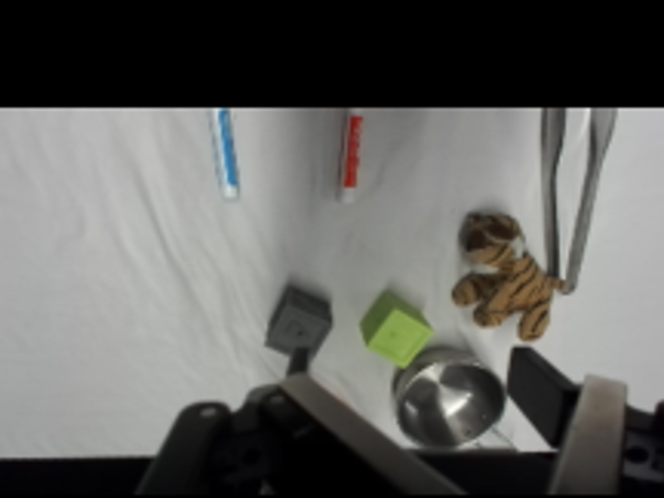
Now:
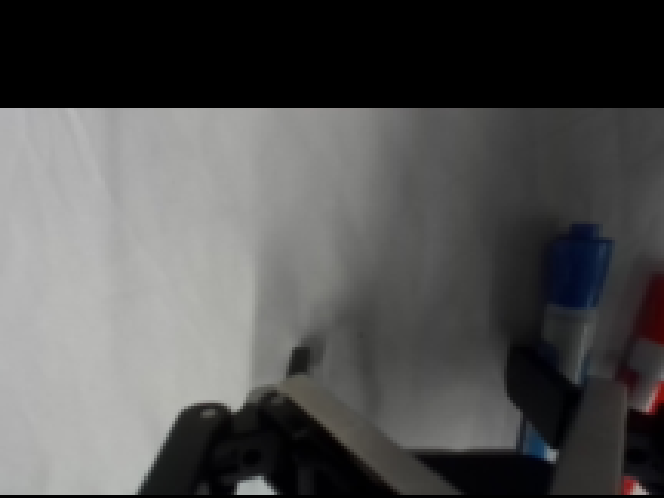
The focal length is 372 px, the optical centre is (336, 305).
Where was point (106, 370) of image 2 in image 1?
[110, 147]
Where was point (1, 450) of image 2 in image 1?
[56, 203]
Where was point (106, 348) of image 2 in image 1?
[109, 134]
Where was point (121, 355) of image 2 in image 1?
[117, 137]
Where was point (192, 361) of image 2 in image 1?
[154, 136]
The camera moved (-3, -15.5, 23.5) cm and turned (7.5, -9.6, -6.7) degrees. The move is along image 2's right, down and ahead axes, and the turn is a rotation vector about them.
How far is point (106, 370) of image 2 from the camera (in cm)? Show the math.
Same point in image 1: (110, 147)
Lens distortion: small
Corrected for the turn = (110, 147) rotated by (-7.5, 9.6, 6.7) degrees = (210, 193)
Parallax in y = 193 − 370 = -177 px
Pixels from centre = 193 − 305 = -112 px
Depth = (focal length × move down − pixels from centre × move ahead) ÷ parallax = (372 × (-15.5) − (-112) × 23.5) ÷ (-177) = (-5766 − (-2632)) ÷ (-177) = -3134 ÷ (-177) = 17.7 cm
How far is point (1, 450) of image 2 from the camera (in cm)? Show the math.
Same point in image 1: (56, 203)
Lens distortion: small
Corrected for the turn = (56, 203) rotated by (-7.5, 9.6, 6.7) degrees = (159, 237)
Parallax in y = 237 − 450 = -213 px
Pixels from centre = 237 − 305 = -68 px
Depth = (focal length × move down − pixels from centre × move ahead) ÷ parallax = (372 × (-15.5) − (-68) × 23.5) ÷ (-213) = (-5766 − (-1598)) ÷ (-213) = -4168 ÷ (-213) = 19.6 cm
